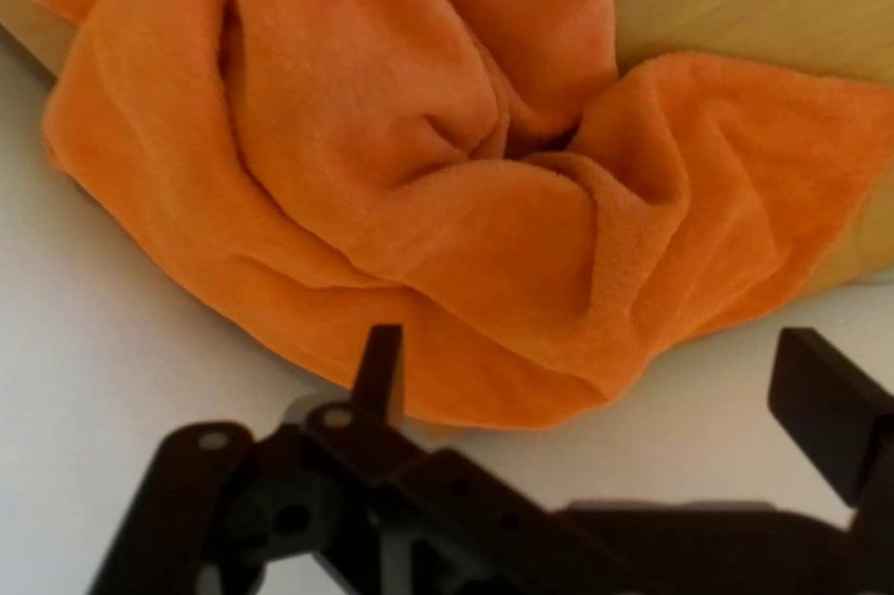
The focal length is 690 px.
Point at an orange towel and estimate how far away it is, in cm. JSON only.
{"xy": [350, 121], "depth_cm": 25.6}
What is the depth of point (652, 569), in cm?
8.3
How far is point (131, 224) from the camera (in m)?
0.312
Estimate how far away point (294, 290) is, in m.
0.320
